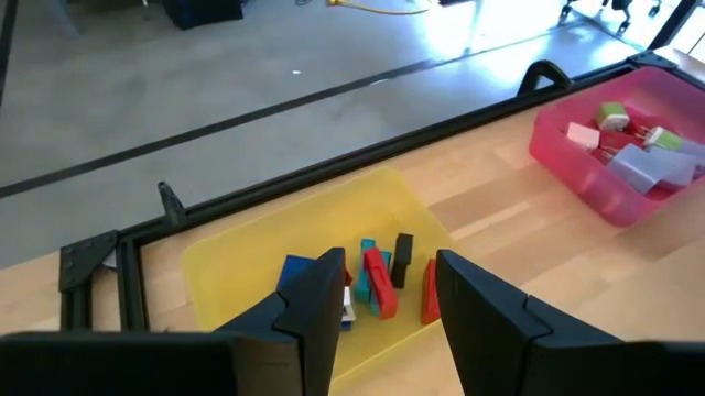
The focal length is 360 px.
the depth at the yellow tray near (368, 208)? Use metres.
About 0.474 m.
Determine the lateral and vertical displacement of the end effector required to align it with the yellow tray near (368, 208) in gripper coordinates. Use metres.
Right by 0.005 m / down by 0.115 m.
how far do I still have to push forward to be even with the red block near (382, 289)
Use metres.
About 0.202 m.
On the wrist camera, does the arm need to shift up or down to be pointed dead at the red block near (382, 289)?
Down.
